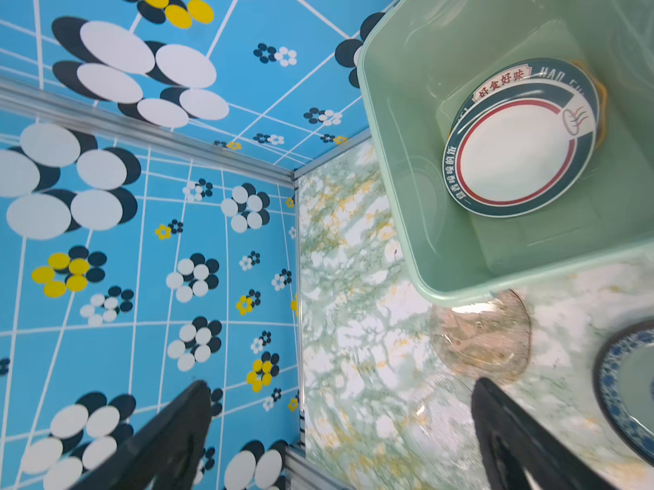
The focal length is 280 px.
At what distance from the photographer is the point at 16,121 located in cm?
50.7

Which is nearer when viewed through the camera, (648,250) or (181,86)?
(648,250)

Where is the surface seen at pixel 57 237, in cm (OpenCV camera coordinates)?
(-49.2, -1.3, 52.5)

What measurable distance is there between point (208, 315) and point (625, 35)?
80.4 centimetres

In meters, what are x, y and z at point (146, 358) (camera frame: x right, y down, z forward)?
(-0.372, 0.220, 0.591)

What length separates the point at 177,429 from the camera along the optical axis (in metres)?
0.078

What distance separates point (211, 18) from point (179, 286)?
19.72 inches

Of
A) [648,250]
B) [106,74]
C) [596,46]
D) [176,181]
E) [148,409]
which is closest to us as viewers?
[648,250]

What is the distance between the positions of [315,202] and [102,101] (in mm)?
478

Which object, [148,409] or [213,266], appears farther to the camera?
[213,266]

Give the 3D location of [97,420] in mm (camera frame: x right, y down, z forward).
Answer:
(-420, 301, 531)

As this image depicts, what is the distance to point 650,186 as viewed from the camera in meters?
0.294

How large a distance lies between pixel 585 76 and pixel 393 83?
0.235 metres

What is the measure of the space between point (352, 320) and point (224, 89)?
51.8cm

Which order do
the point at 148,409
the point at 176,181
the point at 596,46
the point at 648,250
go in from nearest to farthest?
the point at 648,250, the point at 596,46, the point at 148,409, the point at 176,181

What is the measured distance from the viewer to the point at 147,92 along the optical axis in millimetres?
527

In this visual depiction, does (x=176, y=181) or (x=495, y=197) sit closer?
(x=495, y=197)

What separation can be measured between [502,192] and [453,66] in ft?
0.685

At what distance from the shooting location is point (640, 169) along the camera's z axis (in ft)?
0.983

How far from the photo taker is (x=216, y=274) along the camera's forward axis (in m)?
0.709

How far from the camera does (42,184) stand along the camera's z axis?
0.520 metres

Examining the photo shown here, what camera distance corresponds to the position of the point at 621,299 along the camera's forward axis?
1.008 feet

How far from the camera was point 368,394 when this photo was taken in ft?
1.885
